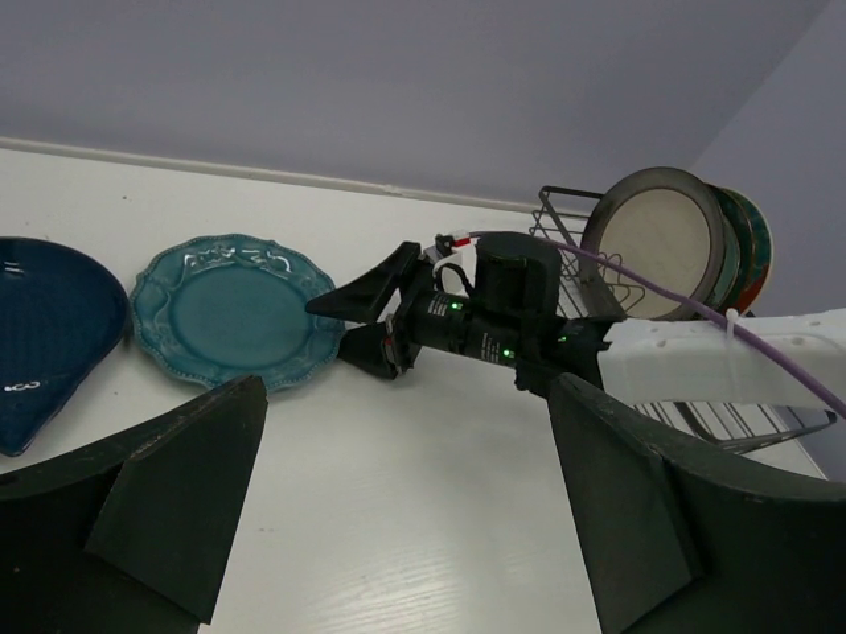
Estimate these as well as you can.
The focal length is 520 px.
(1) Distance the end effector must still advance to draw level with the dark-blue plate at (40, 337)? No need to be exact. Tell me briefly.
Solution: 174 mm forward.
(2) How much farther forward along the approach axis is the teal plate at (233, 307) than the fingertips? No need to be exact. Tell me briefly.
Solution: Approximately 262 mm.
(3) Left or right of the claw is the teal plate at (233, 307)? Answer in a sentence.
Solution: The answer is left.
(4) Is the dark-blue plate at (40, 337) positioned to the left or right of the gripper in this frame? Answer in a sentence.
Solution: Pretty sure it's left.
